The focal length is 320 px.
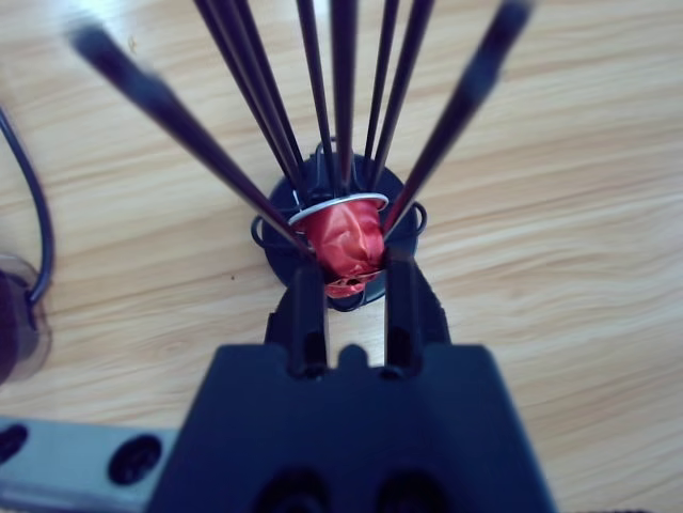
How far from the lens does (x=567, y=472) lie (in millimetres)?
232

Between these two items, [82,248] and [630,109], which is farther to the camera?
[630,109]

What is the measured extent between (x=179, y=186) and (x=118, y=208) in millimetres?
46

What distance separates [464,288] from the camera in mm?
235

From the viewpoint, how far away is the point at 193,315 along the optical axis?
22.6 cm

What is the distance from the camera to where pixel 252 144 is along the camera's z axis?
0.762 ft

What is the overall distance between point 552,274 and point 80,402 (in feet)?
1.165

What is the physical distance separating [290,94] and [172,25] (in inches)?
4.10

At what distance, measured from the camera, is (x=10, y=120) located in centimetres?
22.5

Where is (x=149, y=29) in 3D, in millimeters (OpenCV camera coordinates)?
(-150, -182, 232)

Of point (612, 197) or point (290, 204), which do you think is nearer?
point (290, 204)

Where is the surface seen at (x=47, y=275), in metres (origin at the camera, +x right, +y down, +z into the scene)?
(-0.212, 0.002, 0.218)

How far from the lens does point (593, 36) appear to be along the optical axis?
0.247 metres

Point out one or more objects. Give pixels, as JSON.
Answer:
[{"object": "red capsule", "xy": [350, 248]}]

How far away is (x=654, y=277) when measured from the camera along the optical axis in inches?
9.51

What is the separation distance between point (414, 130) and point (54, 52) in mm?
280

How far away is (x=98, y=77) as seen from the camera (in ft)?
0.751
